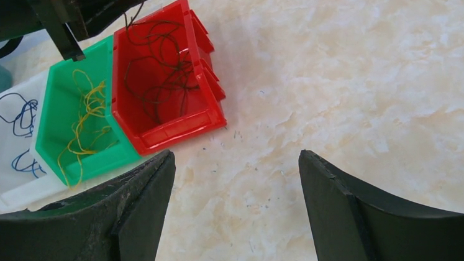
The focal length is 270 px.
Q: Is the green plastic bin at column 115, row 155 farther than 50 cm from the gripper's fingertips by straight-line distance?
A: No.
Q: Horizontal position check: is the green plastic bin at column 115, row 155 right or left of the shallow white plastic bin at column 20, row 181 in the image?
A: Right.
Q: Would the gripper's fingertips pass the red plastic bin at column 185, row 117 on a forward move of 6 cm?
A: No.
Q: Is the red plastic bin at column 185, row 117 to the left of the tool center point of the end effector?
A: Yes.
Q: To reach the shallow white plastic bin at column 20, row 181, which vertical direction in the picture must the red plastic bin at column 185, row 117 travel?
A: Down.
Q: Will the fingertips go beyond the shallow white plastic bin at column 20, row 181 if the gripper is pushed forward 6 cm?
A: No.
